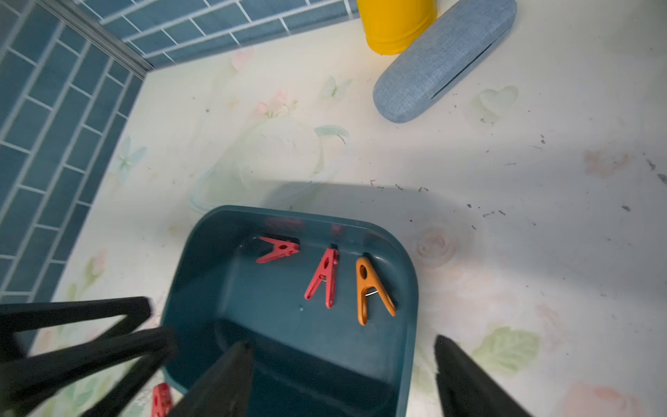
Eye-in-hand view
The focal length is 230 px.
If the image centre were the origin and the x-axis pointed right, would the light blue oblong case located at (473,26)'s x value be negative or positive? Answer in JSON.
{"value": "positive"}
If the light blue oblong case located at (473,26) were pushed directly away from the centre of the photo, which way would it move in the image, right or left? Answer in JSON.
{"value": "right"}
